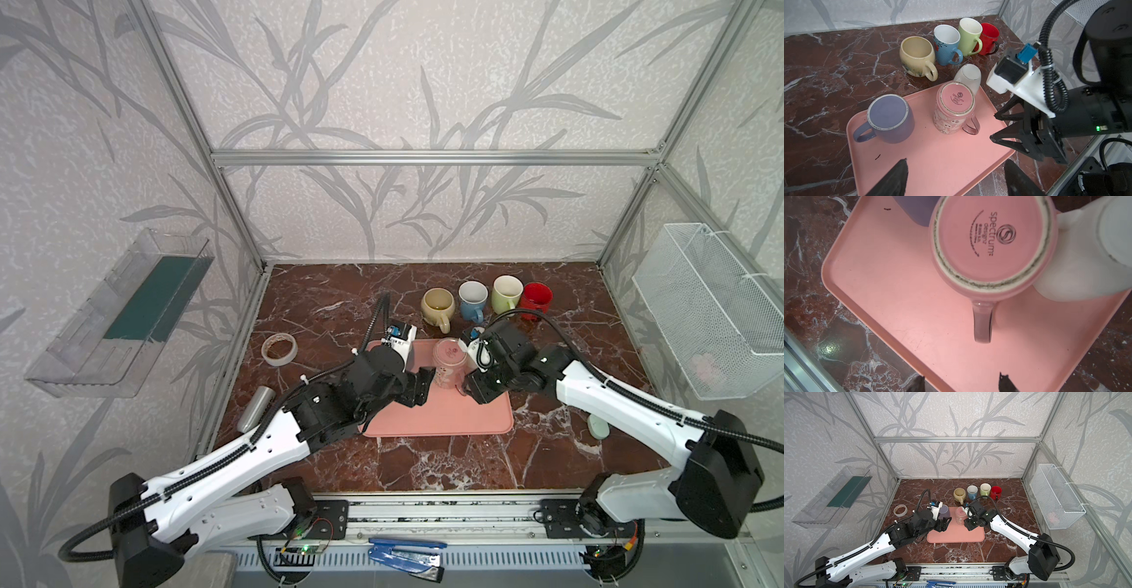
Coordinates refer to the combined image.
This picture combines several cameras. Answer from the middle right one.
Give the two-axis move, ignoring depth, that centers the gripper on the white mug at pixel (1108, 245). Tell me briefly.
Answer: Move the gripper 9.7 cm to the right and 7.3 cm up.
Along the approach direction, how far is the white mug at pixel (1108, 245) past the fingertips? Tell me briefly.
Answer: About 3.7 cm, forward only.
